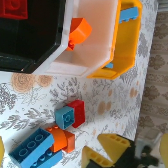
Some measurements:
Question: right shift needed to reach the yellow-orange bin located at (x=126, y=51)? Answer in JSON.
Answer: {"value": true}

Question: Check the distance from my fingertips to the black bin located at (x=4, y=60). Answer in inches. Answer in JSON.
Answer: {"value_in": 5}

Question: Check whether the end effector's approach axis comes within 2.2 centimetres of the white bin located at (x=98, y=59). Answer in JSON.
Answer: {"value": false}

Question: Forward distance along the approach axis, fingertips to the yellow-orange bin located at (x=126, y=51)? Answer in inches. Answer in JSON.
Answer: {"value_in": 12}

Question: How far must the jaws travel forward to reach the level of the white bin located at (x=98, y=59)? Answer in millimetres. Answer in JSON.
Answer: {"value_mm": 208}

